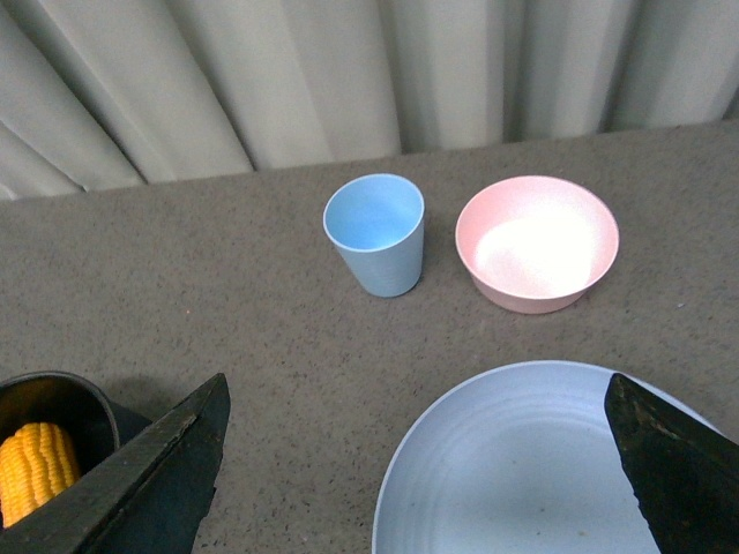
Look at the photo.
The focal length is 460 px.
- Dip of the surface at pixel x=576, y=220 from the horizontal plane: 62 deg
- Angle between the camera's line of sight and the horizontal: 53 deg
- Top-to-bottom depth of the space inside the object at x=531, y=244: 42 mm
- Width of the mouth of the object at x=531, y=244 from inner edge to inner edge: 115 mm
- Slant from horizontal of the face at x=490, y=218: 67 deg
